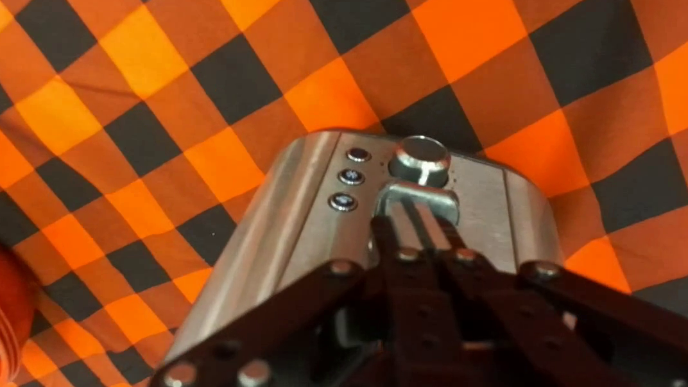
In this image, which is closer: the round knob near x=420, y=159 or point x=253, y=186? round knob near x=420, y=159
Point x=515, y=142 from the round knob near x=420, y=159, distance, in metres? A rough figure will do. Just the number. 0.07
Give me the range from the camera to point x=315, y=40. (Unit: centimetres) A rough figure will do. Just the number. 24
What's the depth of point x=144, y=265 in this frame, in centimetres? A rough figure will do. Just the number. 35
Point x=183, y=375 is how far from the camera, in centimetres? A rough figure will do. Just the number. 9
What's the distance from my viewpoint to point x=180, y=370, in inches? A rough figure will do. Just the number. 3
